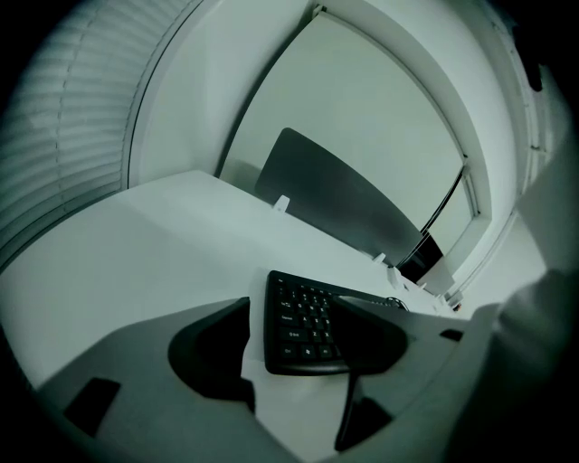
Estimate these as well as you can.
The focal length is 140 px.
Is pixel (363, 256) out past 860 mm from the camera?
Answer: No.
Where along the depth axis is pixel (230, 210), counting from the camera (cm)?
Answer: 34.0 cm.
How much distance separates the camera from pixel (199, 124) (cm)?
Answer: 32.2 cm.
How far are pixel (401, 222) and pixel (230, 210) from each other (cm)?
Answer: 65.1 cm.
